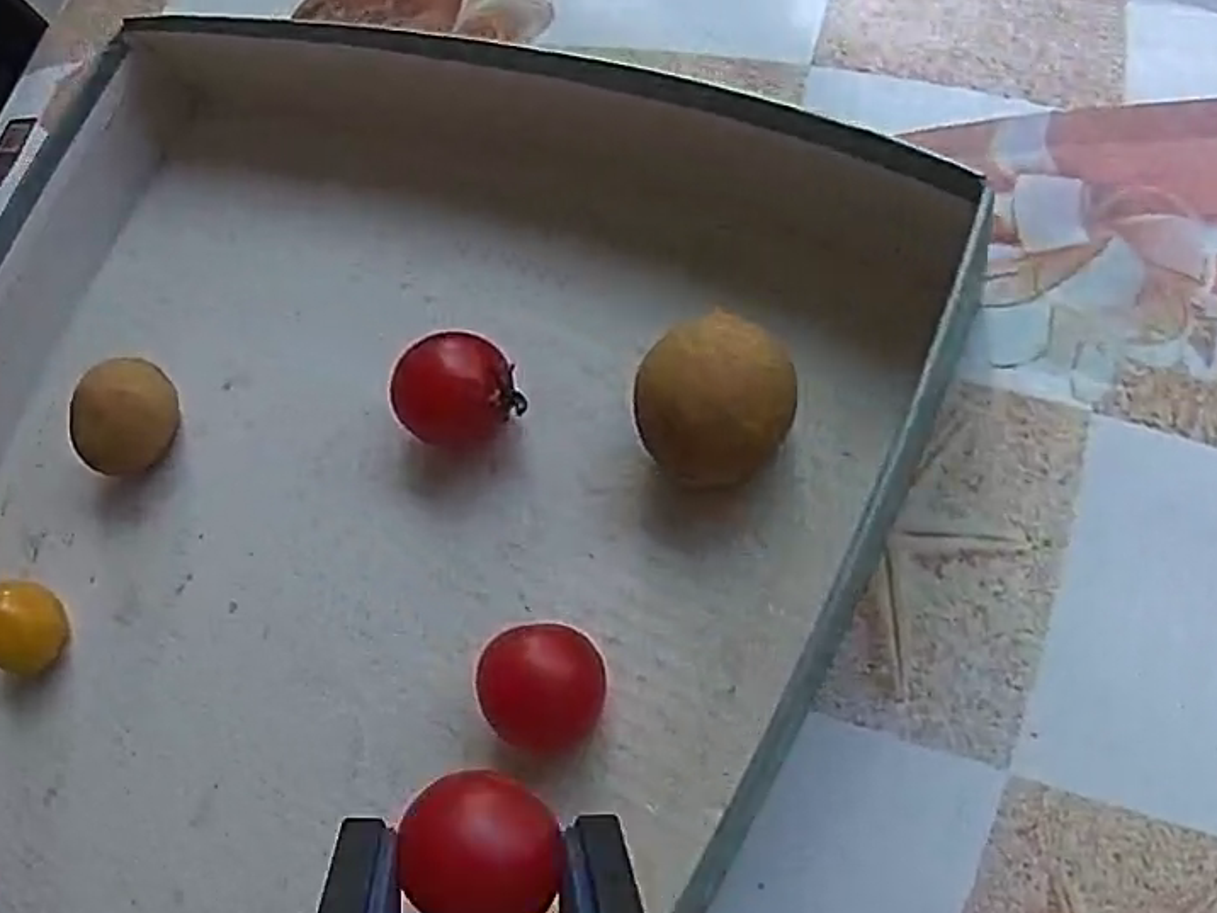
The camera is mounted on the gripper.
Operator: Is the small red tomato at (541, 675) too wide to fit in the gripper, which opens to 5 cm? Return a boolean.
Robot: false
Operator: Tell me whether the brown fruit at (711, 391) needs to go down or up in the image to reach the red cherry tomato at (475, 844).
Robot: down
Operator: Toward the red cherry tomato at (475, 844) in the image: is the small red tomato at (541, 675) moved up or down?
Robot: down
